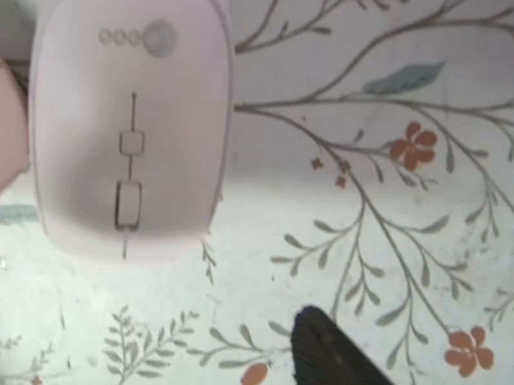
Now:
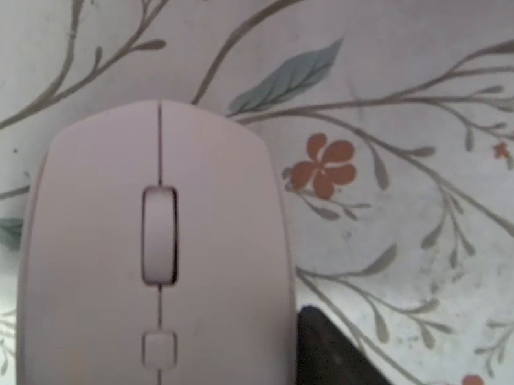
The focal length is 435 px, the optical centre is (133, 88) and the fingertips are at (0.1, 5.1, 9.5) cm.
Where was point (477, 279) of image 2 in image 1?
[496, 255]
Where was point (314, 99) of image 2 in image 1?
[419, 98]
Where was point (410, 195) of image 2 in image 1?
[465, 182]
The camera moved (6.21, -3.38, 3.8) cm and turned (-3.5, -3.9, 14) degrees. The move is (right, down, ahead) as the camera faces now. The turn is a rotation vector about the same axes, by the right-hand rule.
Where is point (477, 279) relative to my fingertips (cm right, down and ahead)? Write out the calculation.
Match in image 1: (496, 255)
Lens distortion: small
Corrected for the turn = (496, 255) rotated by (3.5, 3.9, -14) degrees = (572, 135)
Shift in y = 135 - 279 = -144 px
Pixels from centre = 135 - 88 = 47 px
Depth = (focal length * move down - pixels from centre * move ahead) / shift = (435 * (-3.38) - 47 * 3.8) / (-144) = (-1470.3 - 178.6) / (-144) = -1648.9 / (-144) = 11.5 cm
Right of the camera ~ 9.1 cm
Down from the camera ~ 4.7 cm
From the fingertips = (right, down, depth) - fingertips = (9.1, 4.7, 11.5) - (0.1, 5.1, 9.5) = (9.0, -0.4, 2.0) cm
Between the fingers? no
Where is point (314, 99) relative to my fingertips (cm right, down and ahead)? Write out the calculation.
Match in image 1: (419, 98)
Lens distortion: small
Corrected for the turn = (419, 98) rotated by (3.5, 3.9, -14) degrees = (455, -6)
Shift in x = 455 - 314 = 141 px
Pixels from centre = 455 - 133 = 322 px
Depth = (focal length * move right - pixels from centre * move ahead) / shift = (435 * 6.21 - 322 * 3.8) / 141 = (2701.35 - 1223.6) / 141 = 1477.75 / 141 = 10.5 cm
Right of the camera = (x - centre x) * depth / focal length = (314 - 133) * 10.5 / 435 = 4.4 cm
Down from the camera = (y - centre y) * depth / focal length = (99 - 88) * 10.5 / 435 = 0.3 cm
From the fingertips = (right, down, depth) - fingertips = (4.4, 0.3, 10.5) - (0.1, 5.1, 9.5) = (4.3, -4.8, 1.0) cm
Between the fingers? no
